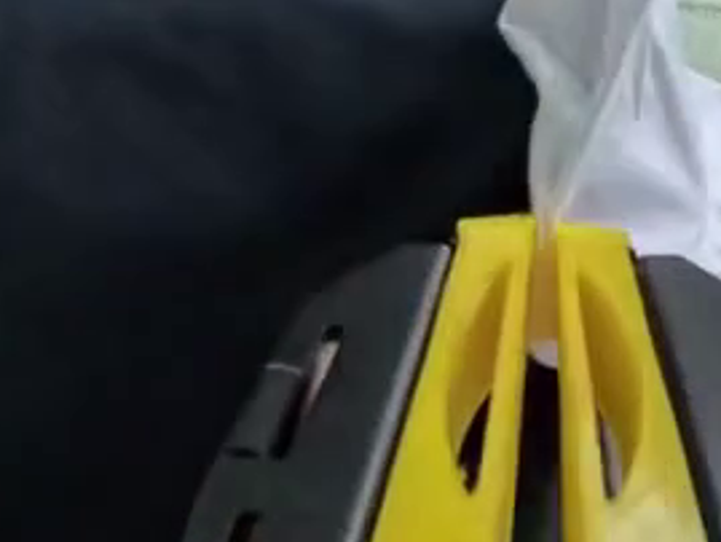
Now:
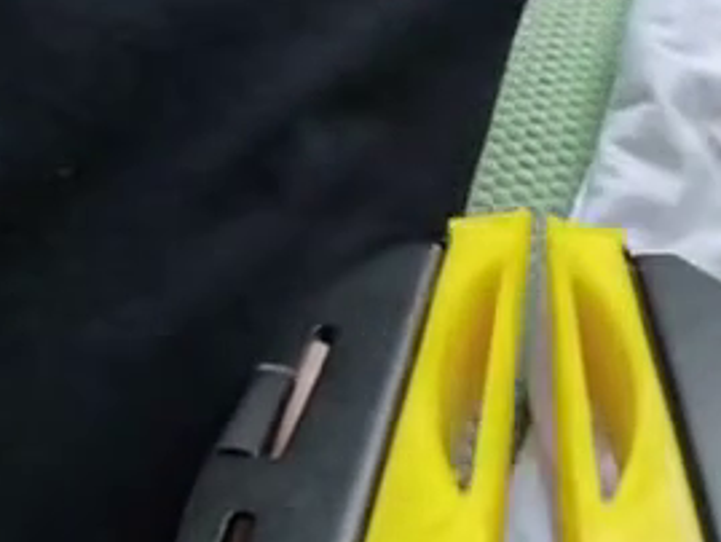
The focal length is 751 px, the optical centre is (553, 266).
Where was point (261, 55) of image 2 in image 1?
[464, 154]
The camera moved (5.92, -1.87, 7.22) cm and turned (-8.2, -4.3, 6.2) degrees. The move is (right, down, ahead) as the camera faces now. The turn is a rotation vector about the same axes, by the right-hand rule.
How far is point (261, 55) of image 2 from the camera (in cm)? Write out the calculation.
Match in image 1: (464, 154)
Lens distortion: too large to triangulate
Depth by eye ≈ 18.6 cm
